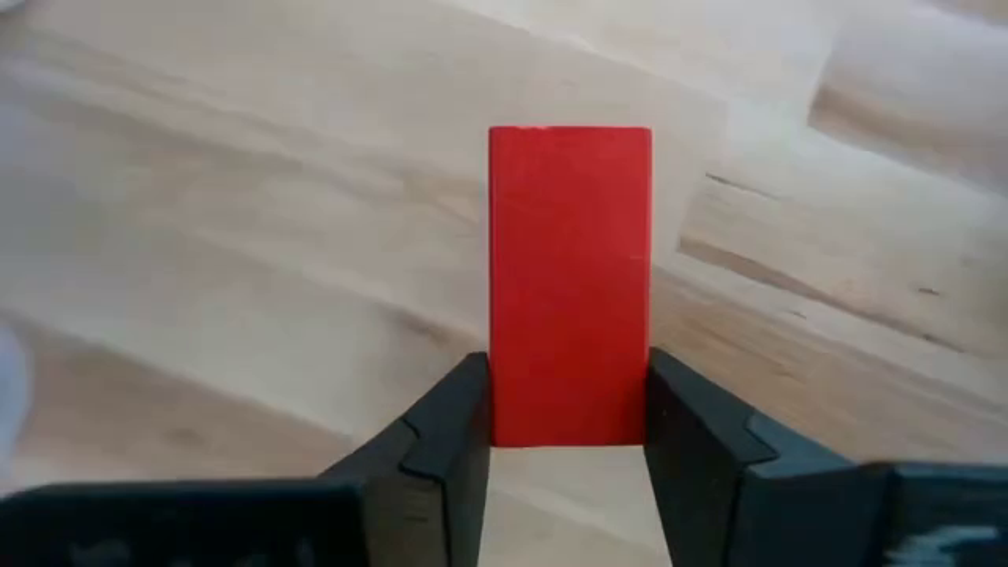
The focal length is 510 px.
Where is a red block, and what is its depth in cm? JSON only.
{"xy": [569, 172], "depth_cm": 9.1}
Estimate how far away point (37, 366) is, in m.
0.16
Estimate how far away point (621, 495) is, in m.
0.16
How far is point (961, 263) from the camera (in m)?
0.15
